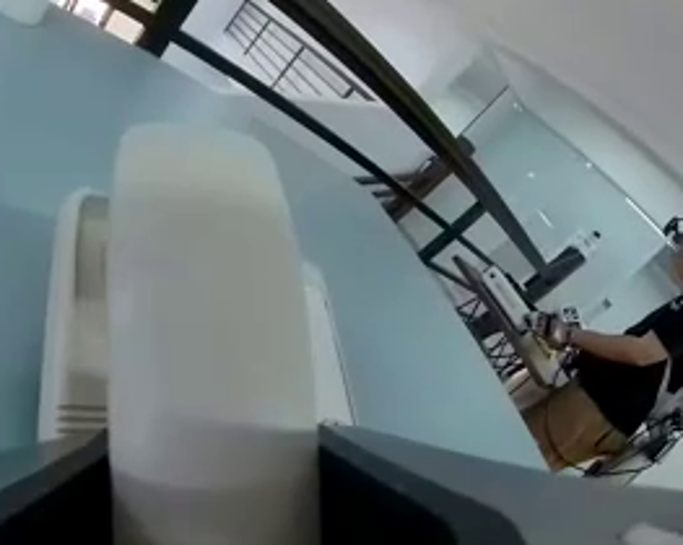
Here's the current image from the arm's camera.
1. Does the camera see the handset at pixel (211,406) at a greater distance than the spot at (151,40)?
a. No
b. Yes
a
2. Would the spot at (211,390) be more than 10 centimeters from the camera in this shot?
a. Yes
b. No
b
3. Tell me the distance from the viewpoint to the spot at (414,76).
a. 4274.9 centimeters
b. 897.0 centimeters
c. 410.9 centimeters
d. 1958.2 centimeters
c
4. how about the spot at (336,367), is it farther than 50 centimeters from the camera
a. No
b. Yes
a
